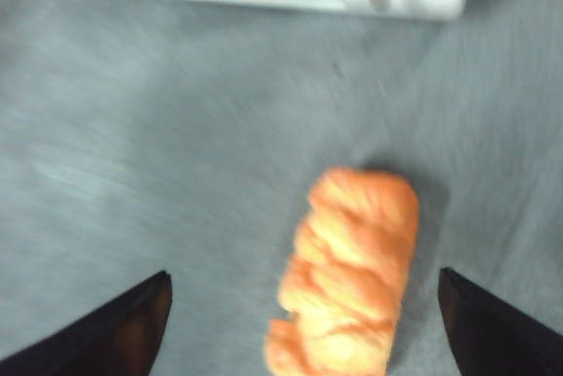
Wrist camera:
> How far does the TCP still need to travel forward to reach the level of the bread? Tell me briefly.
Around 6.3 cm forward.
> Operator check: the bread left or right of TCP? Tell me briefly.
Right, that's it.
